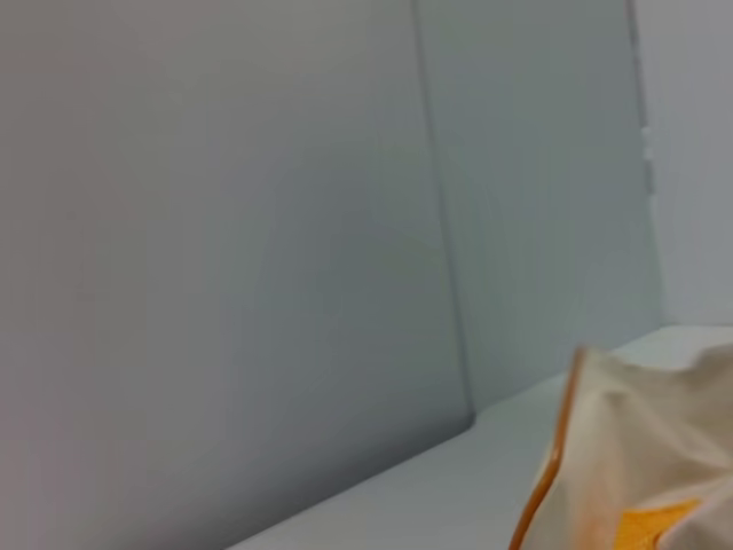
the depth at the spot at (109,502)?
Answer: The camera is 44.8 centimeters from the spot at (109,502).
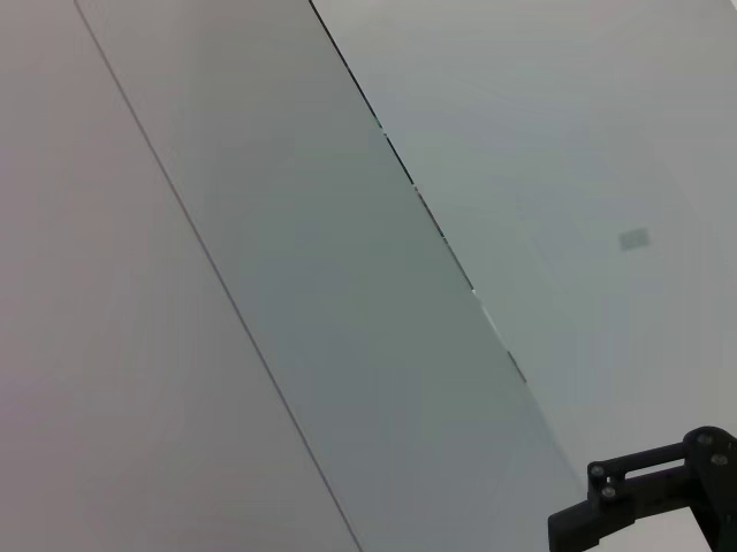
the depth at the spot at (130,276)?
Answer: The camera is 53.9 centimeters from the spot at (130,276).
